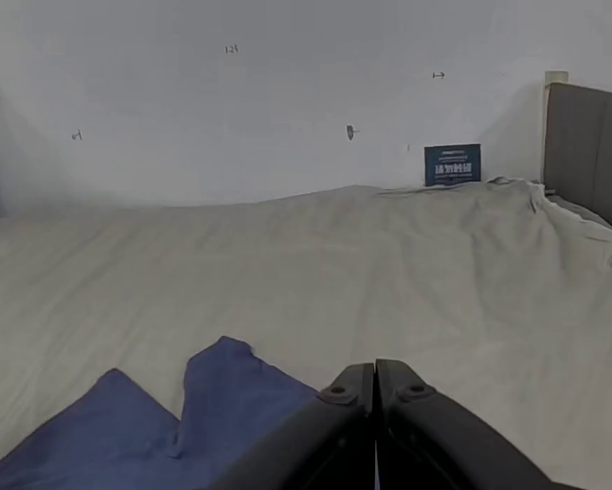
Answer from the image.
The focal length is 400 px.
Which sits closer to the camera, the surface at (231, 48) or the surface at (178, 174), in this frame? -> surface at (231, 48)
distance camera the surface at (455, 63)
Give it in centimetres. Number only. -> 102.5
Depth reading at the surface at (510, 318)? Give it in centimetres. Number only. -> 53.6
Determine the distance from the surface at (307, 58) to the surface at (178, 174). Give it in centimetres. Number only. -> 56.7
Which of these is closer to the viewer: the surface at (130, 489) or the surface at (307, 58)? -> surface at (130, 489)
